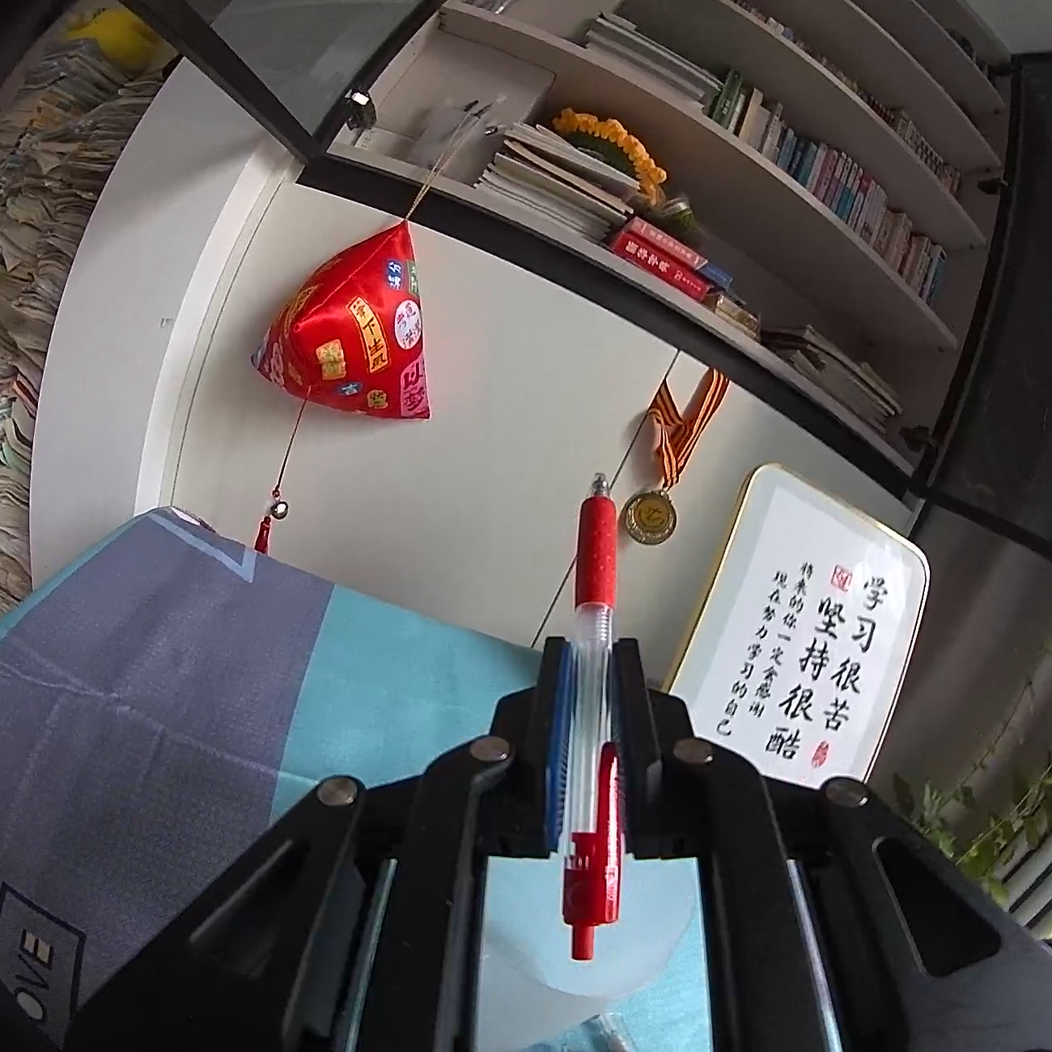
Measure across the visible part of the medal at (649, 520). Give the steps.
True span: about 6.8 cm
Endpoints: (637, 493), (660, 542)
Span in the image = sqrt((660 - 637)^2 + (542 - 493)^2) = 54 px
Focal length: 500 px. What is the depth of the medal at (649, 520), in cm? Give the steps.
Distance = focal length * true span / span in the image = 500 * 6.8 / 54 = 63.0 cm
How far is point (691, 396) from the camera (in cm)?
58.2
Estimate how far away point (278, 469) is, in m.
0.482
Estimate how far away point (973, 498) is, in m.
0.654
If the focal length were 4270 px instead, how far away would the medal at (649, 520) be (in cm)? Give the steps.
Distance = focal length * true span / span in the image = 4270 * 6.8 / 54 = 537.7 cm
